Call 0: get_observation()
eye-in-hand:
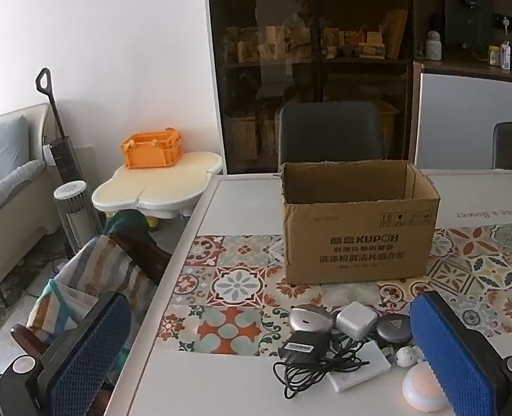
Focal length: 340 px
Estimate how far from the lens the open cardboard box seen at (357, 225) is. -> 0.471 m
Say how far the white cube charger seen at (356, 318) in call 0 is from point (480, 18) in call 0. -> 1.695 m
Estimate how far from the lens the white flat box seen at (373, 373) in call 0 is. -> 0.361 m
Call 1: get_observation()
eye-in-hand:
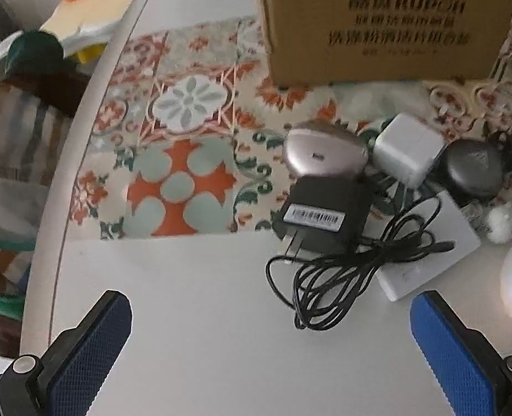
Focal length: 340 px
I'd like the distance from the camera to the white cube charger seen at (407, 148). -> 0.220 m
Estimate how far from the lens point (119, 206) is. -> 0.268 m
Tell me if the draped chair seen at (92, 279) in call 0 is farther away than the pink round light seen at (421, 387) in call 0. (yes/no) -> yes
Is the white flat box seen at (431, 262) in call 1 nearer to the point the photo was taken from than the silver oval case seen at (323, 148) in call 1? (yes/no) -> yes
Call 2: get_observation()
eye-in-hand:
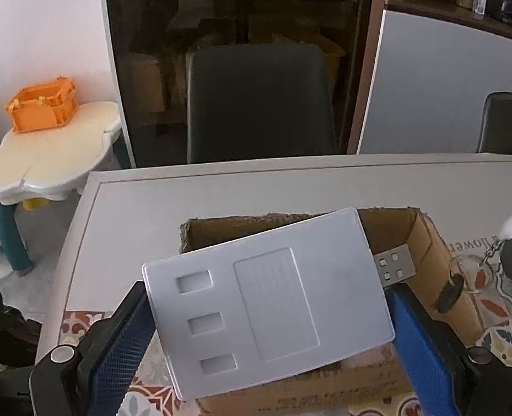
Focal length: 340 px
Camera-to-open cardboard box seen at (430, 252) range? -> 0.297 m
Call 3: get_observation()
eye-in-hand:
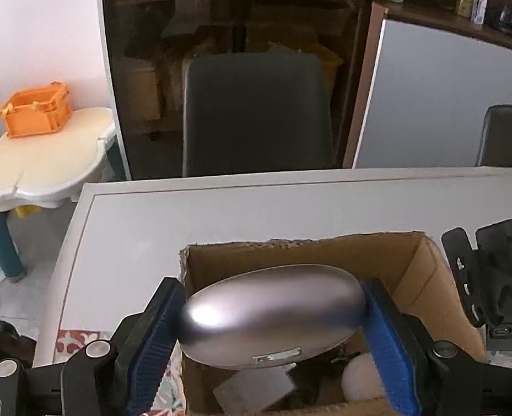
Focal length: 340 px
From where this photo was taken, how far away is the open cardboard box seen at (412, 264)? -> 0.325 m
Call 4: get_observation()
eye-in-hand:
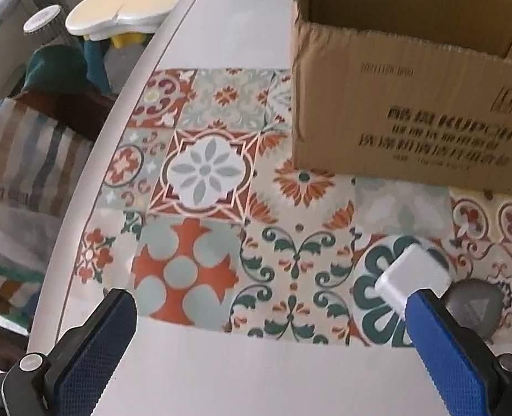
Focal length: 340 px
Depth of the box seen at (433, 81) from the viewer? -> 0.179 m
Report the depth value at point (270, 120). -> 0.337 m
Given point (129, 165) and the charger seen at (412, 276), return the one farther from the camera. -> point (129, 165)
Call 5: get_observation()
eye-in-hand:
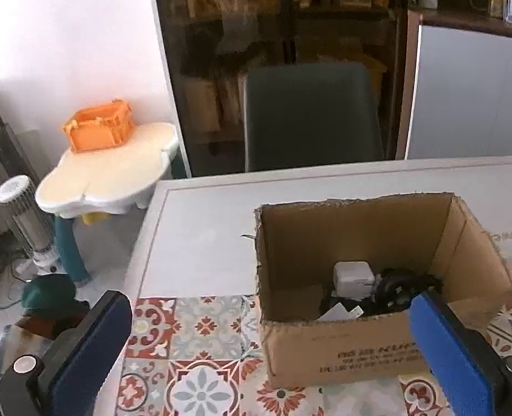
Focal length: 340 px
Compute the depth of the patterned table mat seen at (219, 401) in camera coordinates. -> 0.342 m
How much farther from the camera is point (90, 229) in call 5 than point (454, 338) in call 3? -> 1.485 m
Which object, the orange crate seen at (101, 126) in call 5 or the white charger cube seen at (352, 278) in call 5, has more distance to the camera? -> the orange crate
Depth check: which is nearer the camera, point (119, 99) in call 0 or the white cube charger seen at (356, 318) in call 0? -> the white cube charger seen at (356, 318) in call 0
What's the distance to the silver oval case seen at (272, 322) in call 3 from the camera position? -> 0.093 m
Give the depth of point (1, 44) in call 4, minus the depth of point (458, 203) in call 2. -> 0.667 m
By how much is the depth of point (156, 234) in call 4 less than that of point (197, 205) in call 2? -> 0.252 m
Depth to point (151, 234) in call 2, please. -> 0.491 m
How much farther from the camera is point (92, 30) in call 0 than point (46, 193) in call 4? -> 1.238 m
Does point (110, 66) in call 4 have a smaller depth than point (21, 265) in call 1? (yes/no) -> no
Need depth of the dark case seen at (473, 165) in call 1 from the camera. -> 0.209 m
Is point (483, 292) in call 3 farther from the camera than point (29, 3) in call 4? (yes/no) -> no
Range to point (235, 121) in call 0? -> 1.512 m
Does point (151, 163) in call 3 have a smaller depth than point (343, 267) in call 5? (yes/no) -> no
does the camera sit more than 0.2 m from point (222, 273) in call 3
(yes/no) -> yes
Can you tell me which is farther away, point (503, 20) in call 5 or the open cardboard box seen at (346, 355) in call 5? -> point (503, 20) in call 5
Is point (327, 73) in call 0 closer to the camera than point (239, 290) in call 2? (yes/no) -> no
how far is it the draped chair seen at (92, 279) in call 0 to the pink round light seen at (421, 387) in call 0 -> 0.524 m
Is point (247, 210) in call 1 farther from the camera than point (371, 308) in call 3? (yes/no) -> yes
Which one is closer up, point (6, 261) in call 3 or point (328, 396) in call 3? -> point (328, 396) in call 3
